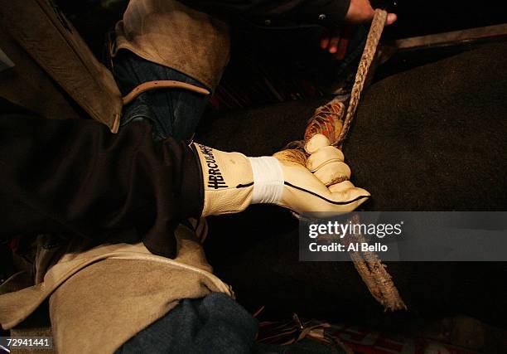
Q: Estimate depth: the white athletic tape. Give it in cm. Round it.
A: 57 cm
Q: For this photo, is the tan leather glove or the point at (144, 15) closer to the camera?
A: The tan leather glove
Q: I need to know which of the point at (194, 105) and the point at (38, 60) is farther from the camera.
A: The point at (194, 105)
